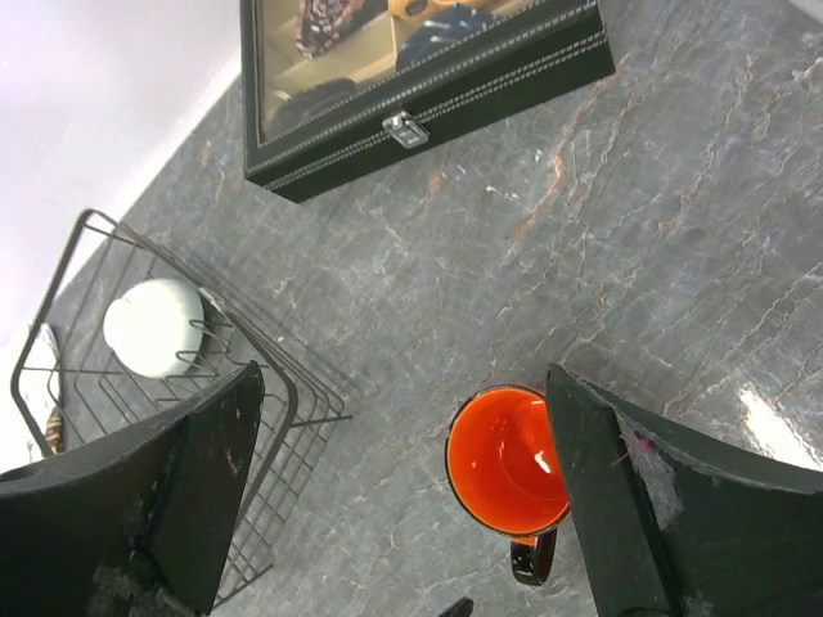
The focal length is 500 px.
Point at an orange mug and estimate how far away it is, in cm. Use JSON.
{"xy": [508, 460], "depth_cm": 38.1}
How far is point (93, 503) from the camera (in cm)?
7.0
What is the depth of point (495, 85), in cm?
39.3
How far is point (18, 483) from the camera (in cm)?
6.9
